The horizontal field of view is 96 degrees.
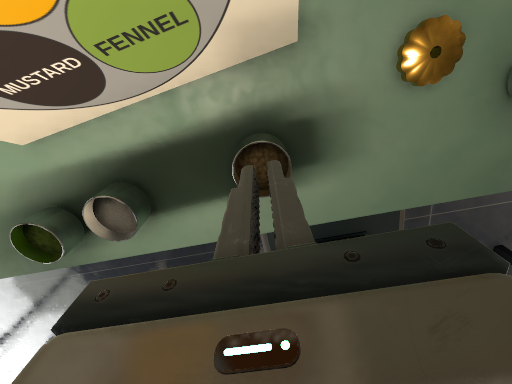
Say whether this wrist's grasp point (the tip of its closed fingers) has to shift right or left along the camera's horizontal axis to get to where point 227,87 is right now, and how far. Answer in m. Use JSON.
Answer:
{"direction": "left", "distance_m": 0.034}

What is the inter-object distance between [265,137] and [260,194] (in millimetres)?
57

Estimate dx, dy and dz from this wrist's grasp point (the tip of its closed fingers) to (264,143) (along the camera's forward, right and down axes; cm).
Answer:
(1.6, 0.2, -3.2)

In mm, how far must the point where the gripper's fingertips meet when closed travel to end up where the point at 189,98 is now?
108

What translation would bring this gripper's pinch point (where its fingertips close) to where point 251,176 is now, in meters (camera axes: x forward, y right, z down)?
(-0.030, -0.010, 0.003)

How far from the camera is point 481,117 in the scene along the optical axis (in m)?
0.235

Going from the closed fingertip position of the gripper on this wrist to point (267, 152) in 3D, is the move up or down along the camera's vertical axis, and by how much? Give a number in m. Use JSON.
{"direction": "up", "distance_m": 0.024}

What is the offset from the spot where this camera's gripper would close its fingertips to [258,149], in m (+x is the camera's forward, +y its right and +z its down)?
(0.017, -0.004, -0.027)

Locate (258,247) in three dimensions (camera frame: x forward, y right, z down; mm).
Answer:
(129, 1, 31)

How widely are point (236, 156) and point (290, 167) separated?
5.2cm

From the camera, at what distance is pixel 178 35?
0.536 feet

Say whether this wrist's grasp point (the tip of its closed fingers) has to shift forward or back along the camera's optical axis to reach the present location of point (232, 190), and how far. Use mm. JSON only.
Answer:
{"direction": "back", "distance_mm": 47}

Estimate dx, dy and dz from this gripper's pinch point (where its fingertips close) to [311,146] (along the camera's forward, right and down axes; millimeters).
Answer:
(41, 54, -34)

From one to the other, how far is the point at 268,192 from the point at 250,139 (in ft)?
0.187

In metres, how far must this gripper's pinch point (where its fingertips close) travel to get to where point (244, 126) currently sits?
0.065

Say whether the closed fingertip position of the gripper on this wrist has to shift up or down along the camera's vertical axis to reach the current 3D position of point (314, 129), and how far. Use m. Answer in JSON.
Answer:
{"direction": "up", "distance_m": 0.051}

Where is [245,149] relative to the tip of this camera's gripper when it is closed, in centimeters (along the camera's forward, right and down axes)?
(1.8, -1.6, -2.7)

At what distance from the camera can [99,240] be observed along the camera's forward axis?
0.305 meters

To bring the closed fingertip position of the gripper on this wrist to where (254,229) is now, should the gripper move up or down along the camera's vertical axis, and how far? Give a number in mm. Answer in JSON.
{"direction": "down", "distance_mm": 36}

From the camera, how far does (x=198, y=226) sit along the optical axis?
29.5 cm
